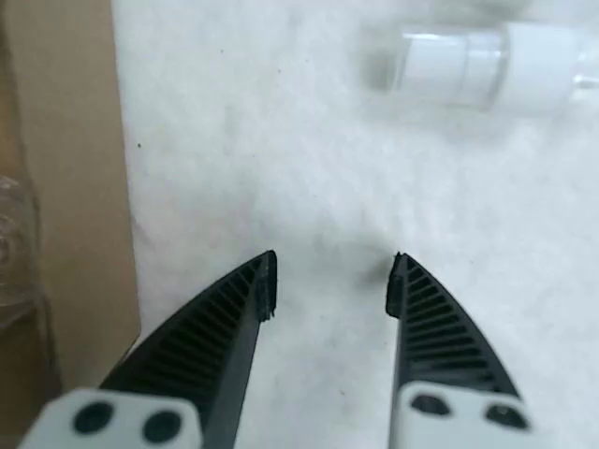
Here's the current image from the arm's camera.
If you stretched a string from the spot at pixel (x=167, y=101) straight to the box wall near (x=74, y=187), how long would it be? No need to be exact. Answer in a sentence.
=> The distance is about 42 millimeters.
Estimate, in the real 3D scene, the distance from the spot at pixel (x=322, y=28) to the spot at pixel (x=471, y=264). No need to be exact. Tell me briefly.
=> Close to 79 millimeters.
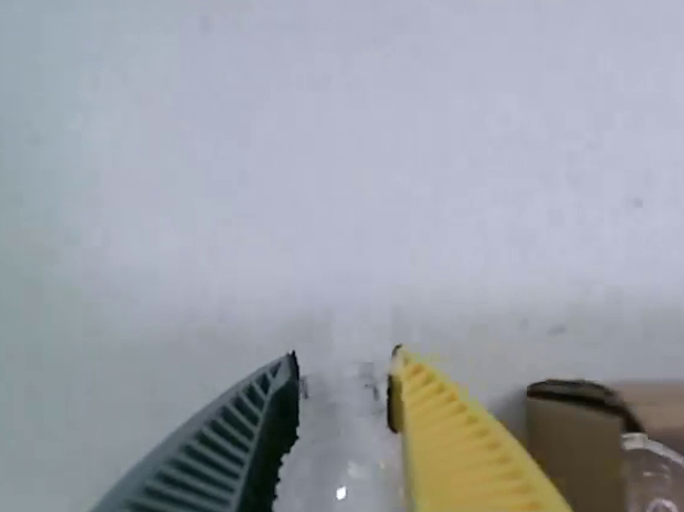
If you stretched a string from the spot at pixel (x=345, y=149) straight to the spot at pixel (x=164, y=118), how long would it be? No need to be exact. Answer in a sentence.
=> The distance is about 50 millimeters.
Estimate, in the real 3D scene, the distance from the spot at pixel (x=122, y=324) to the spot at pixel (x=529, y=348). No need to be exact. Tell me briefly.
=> Close to 108 millimeters.
